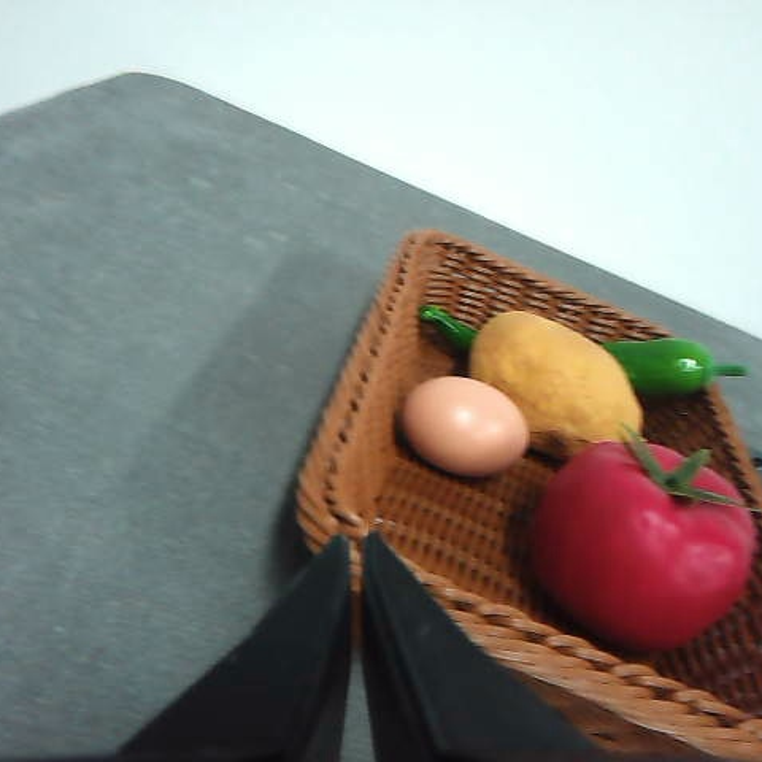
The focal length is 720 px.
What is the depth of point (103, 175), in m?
0.46
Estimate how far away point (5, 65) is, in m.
0.69
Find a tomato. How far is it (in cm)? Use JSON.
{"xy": [640, 543], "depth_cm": 24.5}
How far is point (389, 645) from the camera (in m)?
0.09
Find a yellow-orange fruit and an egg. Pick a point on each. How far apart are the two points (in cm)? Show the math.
Yellow-orange fruit: pixel (556, 381), depth ≈ 34.2 cm
Egg: pixel (464, 424), depth ≈ 31.1 cm
Difference in the image plane ≈ 5.1 cm
Depth difference = 34.2 - 31.1 = 3.1 cm
Total distance = √(difference in the image plane² + depth difference²) = √(5.1² + 3.1²) = 6.0 cm
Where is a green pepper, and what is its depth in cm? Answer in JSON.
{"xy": [661, 367], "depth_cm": 39.2}
